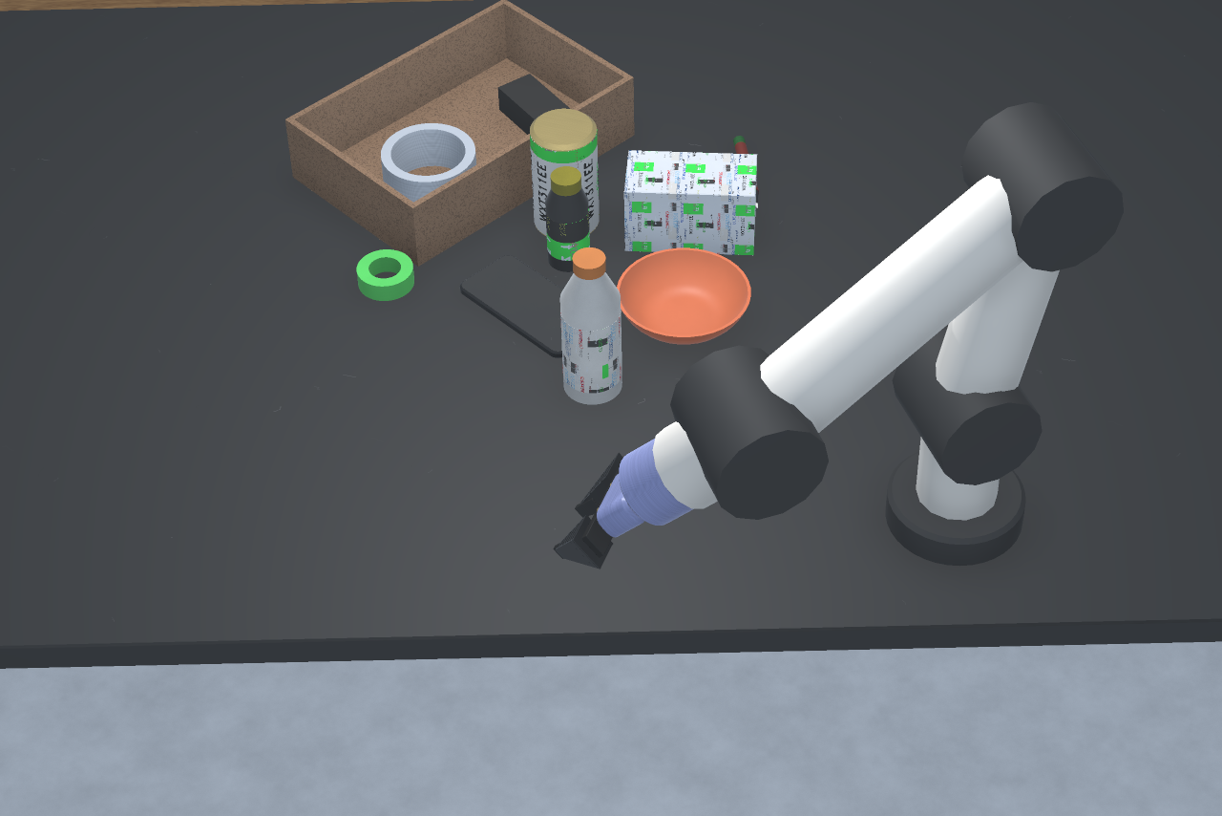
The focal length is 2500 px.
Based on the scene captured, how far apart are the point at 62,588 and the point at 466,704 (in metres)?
0.829

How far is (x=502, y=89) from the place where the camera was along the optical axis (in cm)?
264.3

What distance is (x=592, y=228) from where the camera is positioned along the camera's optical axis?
2.514 meters

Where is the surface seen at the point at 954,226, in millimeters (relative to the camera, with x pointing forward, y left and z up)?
(1948, -268, 141)

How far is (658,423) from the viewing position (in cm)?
232.2

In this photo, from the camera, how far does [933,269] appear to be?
193.7 centimetres

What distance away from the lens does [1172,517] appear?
2.226 meters

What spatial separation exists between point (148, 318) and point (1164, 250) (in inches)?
39.62

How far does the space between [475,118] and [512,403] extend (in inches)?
17.18

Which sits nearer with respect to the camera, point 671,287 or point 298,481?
point 298,481

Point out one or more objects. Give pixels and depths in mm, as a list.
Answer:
- can (560,149): 2428 mm

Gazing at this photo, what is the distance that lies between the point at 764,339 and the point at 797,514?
23.3 centimetres

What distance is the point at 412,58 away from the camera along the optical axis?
2.623 metres

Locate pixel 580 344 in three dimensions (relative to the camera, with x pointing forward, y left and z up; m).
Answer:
(2.291, 0.028, 0.058)

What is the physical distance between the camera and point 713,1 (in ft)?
9.211

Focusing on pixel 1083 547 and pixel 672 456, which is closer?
pixel 672 456

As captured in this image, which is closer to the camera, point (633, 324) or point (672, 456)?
point (672, 456)

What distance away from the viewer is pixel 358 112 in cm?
260.5
